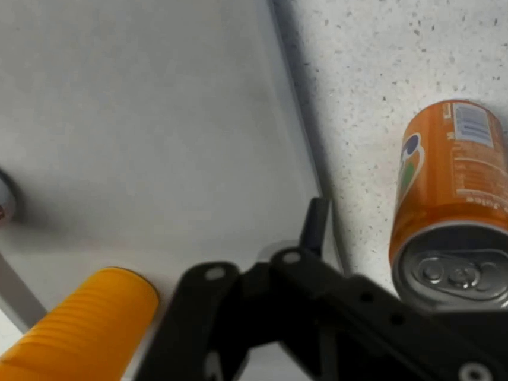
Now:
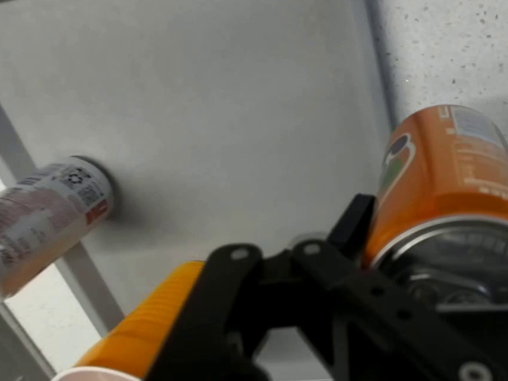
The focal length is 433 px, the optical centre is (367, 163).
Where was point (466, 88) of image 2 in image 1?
[399, 106]
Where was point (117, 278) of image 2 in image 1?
[35, 278]
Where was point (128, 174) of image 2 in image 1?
[29, 179]
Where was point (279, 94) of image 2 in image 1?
[184, 102]
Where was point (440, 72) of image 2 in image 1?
[369, 87]
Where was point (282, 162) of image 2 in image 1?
[196, 174]
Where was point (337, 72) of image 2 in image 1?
[249, 81]
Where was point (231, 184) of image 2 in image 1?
[142, 194]
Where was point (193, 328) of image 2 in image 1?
on the gripper
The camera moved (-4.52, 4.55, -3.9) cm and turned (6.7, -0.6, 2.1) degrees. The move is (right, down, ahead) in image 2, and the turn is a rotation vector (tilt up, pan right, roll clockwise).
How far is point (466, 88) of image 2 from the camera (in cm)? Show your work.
Match in image 1: (399, 106)
Lens distortion: small
Without the rotation = (399, 106) rotated by (-6.7, 0.6, -2.1) degrees = (402, 156)
Disparity in y = 156 − 88 = 68 px
Pixels from centre = 156 − 163 = -7 px
Depth = (focal length × move down − pixels from centre × move ahead) ÷ disparity = (433 × 4.55 − (-7) × (-3.9)) ÷ 68 = (1970.15 − 27.3) ÷ 68 = 1942.85 ÷ 68 = 28.6 cm
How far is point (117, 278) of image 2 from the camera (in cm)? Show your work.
Match in image 1: (35, 278)
Lens distortion: small
Without the rotation = (35, 278) rotated by (-6.7, 0.6, -2.1) degrees = (34, 346)
Disparity in x = 34 − 117 = -83 px
Pixels from centre = 34 − 367 = -333 px
Depth = (focal length × move right − pixels from centre × move ahead) ÷ disparity = (433 × (-4.52) − (-333) × (-3.9)) ÷ (-83) = (-1957.16 − 1298.7) ÷ (-83) = -3255.86 ÷ (-83) = 39.2 cm
